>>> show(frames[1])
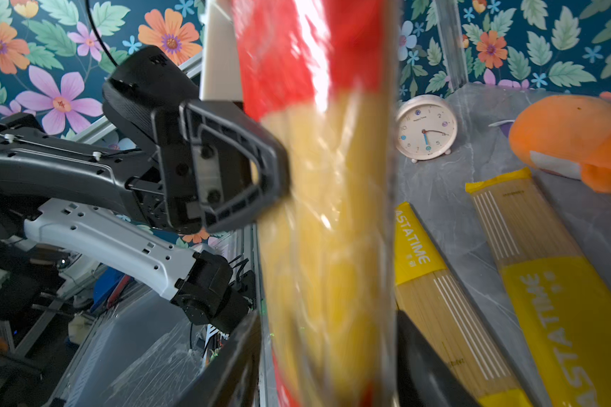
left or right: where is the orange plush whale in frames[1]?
right

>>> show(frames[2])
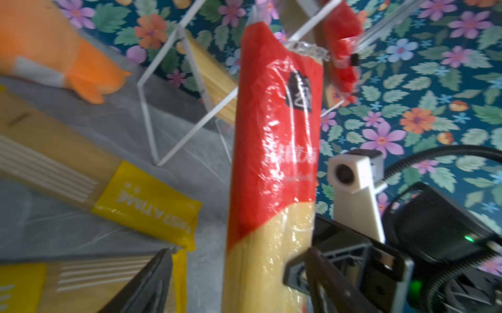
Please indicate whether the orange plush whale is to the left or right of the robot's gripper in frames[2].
left

